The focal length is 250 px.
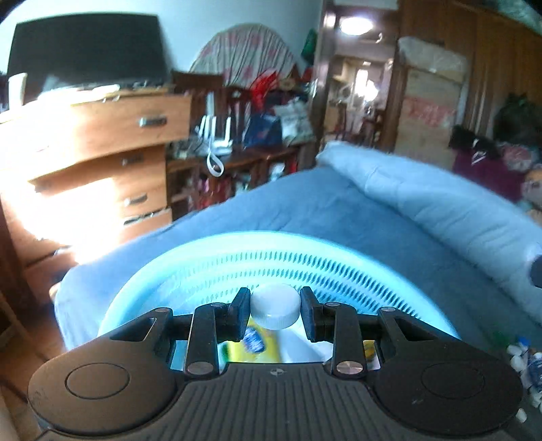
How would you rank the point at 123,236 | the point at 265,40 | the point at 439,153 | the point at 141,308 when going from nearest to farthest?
the point at 141,308, the point at 123,236, the point at 439,153, the point at 265,40

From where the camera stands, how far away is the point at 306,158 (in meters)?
2.203

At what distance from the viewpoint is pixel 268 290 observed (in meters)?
0.144

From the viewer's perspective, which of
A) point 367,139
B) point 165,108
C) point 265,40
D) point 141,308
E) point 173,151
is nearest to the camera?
point 141,308

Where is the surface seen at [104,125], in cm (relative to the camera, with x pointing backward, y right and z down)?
(-63.9, -56.7, -35.3)

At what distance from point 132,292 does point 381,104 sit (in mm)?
2860

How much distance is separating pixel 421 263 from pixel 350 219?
0.805 ft

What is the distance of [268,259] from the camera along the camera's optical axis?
0.353 m

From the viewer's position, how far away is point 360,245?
0.605m

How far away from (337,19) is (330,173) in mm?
2386

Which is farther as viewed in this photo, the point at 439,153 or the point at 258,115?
the point at 258,115

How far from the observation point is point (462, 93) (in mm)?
1403

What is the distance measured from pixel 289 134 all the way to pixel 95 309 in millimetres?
1852

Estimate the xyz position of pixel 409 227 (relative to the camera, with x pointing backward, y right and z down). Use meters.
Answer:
(-0.749, 0.427, -0.019)

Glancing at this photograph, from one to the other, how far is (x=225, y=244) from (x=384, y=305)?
229 millimetres

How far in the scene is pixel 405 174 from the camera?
0.835 metres

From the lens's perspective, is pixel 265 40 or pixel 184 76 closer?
pixel 184 76

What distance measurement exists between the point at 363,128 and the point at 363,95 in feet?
1.286

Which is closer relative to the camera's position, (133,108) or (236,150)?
(133,108)

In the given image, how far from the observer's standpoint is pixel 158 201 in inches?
45.43

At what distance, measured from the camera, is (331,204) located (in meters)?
0.802

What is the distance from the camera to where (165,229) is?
53.5cm

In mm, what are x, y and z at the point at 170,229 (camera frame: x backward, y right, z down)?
(-540, -242, -7)
